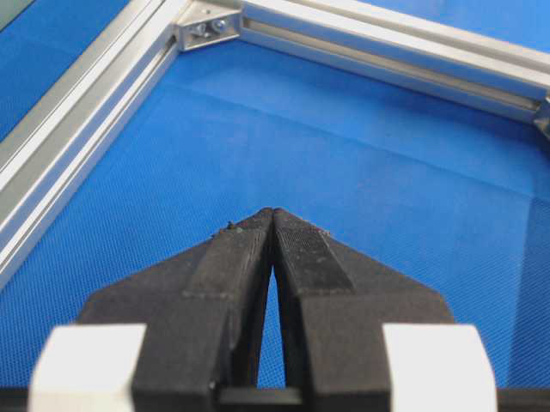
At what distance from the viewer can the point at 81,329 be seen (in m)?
0.072

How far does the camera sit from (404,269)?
246 millimetres

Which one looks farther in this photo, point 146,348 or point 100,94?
point 100,94

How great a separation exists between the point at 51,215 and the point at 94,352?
0.646 ft

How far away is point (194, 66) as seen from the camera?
32.2cm

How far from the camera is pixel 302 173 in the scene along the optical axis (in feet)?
0.906

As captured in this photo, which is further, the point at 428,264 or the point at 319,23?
the point at 319,23

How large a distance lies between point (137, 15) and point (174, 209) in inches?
5.07

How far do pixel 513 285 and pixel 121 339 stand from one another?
0.713 feet

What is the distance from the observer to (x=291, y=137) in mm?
291

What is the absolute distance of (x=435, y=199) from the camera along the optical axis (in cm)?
27.0

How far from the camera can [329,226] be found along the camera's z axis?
0.259 m

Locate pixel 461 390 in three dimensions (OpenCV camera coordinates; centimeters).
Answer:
(2.3, 2.2, 6.3)

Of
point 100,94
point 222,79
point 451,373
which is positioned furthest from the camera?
point 222,79

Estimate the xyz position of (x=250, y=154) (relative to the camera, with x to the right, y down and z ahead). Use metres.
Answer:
(-0.008, -0.024, 0.282)

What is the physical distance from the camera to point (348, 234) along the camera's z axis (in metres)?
0.256

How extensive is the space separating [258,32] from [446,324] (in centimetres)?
28.3

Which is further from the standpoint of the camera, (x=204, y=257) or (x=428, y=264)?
(x=428, y=264)

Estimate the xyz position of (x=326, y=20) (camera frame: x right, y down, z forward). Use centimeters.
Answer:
(3.4, -10.2, 30.5)

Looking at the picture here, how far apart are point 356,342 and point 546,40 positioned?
35.7 cm

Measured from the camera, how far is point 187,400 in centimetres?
6.3

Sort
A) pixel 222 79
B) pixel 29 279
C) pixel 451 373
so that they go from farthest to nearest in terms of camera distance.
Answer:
pixel 222 79 → pixel 29 279 → pixel 451 373
